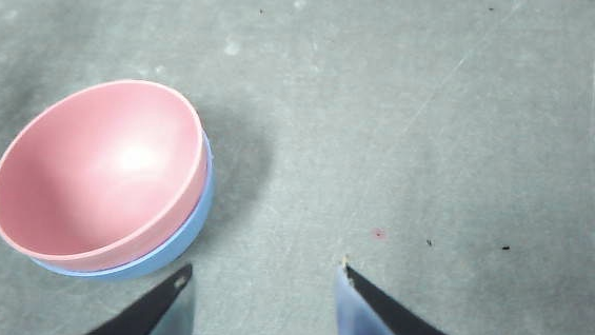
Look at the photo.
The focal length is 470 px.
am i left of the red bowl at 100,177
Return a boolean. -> false
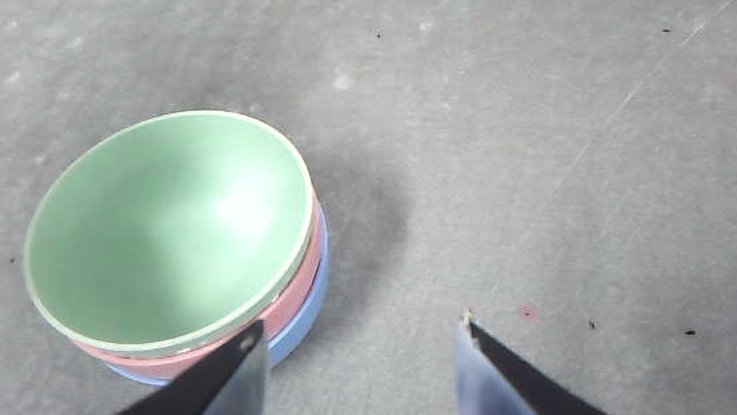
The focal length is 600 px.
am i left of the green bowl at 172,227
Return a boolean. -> false
